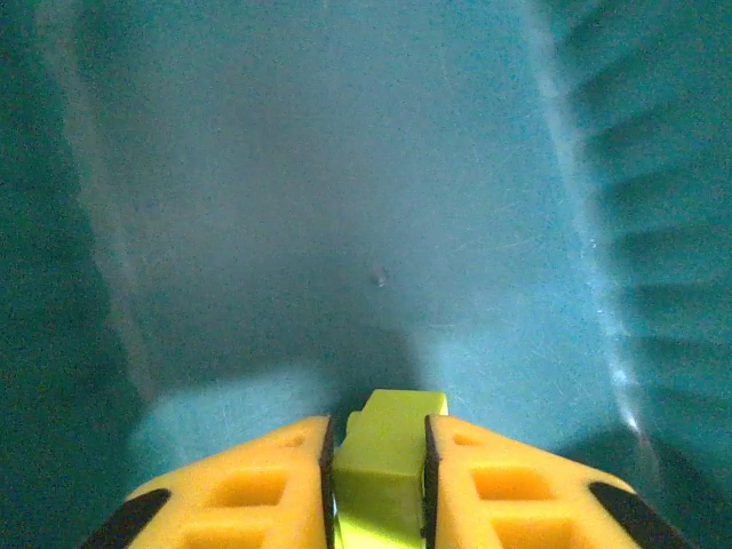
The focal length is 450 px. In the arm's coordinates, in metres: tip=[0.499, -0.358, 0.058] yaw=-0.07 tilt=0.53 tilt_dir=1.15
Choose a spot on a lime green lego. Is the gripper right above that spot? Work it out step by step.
Lime green lego: pixel (388, 459)
Where the gripper would land: (378, 438)
Offset right in the image ~ 0.000 m
Offset up in the image ~ -0.001 m
Image right, in the arm's axes = (cos(yaw), sin(yaw)) = (cos(-0.07), sin(-0.07)) = (0.998, -0.070)
Image up, in the arm's axes = (-sin(yaw), cos(yaw)) = (0.070, 0.998)
Move = offset right * image right + offset up * image up = 0.000 * (0.998, -0.070) + (-0.001) * (0.070, 0.998) = (0.000, -0.001) m
Target = tip + move = (0.499, -0.358) + (0.000, -0.001) = (0.499, -0.359) m
Length of the move = sqrt(0.000**2 + (-0.001)**2) = 0.001 m
Lined up (within 0.02 m)? 0.001 < 0.02, so yes
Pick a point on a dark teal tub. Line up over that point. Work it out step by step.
Dark teal tub: pixel (343, 206)
Where the gripper would land: (378, 438)
Offset right in the image ~ -0.003 m
Offset up in the image ~ 0.054 m
Image right, in the arm's axes = (cos(yaw), sin(yaw)) = (cos(-0.07), sin(-0.07)) = (0.998, -0.070)
Image up, in the arm's axes = (-sin(yaw), cos(yaw)) = (0.070, 0.998)
Move = offset right * image right + offset up * image up = -0.003 * (0.998, -0.070) + 0.054 * (0.070, 0.998) = (0.001, 0.054) m
Target = tip + move = (0.499, -0.358) + (0.001, 0.054) = (0.500, -0.304) m
Length of the move = sqrt(0.001**2 + 0.054**2) = 0.054 m
Lined up to begin with (within 0.02 m)? 0.054 >= 0.02, so no
